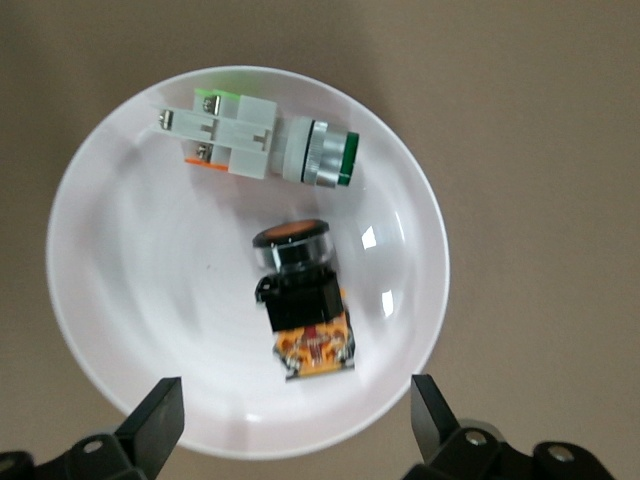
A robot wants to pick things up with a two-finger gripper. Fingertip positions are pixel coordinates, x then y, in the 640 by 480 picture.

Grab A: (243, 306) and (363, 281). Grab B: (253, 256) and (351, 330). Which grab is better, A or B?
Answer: A

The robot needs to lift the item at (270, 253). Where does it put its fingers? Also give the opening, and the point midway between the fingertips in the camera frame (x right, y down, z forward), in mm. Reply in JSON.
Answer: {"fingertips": [[243, 306], [363, 281]], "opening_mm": 59, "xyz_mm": [-9, 25, 187]}

